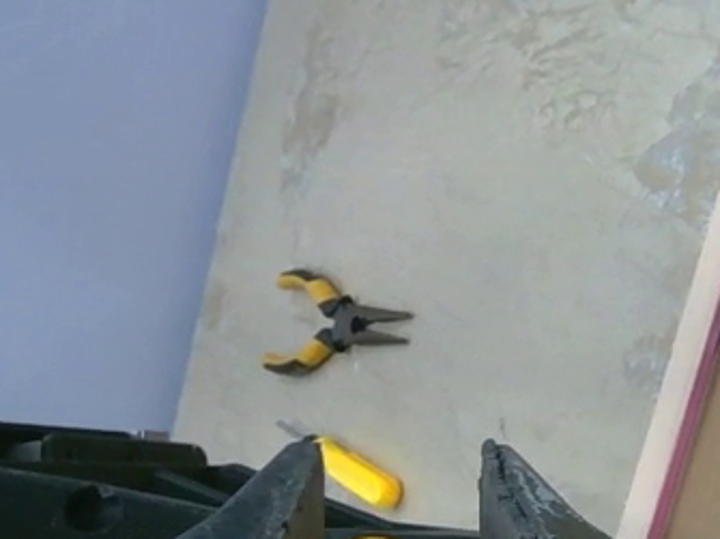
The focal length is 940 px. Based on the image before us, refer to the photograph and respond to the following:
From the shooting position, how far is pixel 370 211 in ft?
1.915

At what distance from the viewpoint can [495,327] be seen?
1.483 feet

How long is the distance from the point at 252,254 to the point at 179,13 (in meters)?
0.220

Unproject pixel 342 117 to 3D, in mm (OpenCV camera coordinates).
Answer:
(-11, -104, 648)

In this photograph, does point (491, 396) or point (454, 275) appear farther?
point (454, 275)

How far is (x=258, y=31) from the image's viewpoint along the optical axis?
2.722 feet

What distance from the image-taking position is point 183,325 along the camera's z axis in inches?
32.46

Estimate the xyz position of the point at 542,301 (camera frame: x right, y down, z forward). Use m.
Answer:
(0.084, 0.015, 0.426)

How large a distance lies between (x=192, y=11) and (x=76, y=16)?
0.095 meters

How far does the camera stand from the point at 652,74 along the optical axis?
1.292 ft

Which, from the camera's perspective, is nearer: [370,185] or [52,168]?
[370,185]

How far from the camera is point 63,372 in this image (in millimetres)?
784

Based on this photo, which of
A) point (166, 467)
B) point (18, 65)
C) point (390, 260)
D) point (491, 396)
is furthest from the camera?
point (18, 65)

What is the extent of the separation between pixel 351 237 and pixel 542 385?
8.58 inches

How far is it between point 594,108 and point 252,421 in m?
0.364

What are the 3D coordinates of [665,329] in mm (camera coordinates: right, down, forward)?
(120, 24, 360)

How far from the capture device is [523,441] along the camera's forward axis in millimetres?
418

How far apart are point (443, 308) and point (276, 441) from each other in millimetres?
200

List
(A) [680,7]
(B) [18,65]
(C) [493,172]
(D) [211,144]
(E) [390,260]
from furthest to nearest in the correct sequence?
1. (D) [211,144]
2. (B) [18,65]
3. (E) [390,260]
4. (C) [493,172]
5. (A) [680,7]

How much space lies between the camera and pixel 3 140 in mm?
745

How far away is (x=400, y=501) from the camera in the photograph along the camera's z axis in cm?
49.2

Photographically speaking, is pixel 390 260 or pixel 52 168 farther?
pixel 52 168

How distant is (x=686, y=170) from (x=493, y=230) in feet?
0.404
